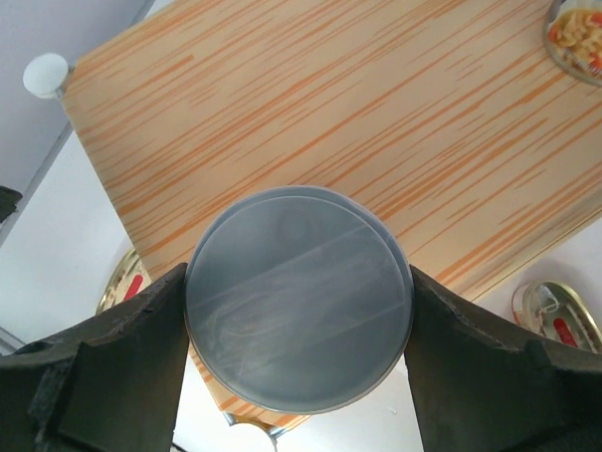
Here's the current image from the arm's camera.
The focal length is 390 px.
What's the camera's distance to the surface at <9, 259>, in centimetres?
Close to 62.0 cm.
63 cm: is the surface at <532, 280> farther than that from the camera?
nope
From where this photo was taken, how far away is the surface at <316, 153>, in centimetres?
Depth: 25.6 cm.
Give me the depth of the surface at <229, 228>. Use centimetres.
The surface at <229, 228> sits about 12.6 cm away.
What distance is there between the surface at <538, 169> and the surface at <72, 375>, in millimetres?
They're about 255 mm apart.
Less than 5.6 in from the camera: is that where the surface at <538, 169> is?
nope
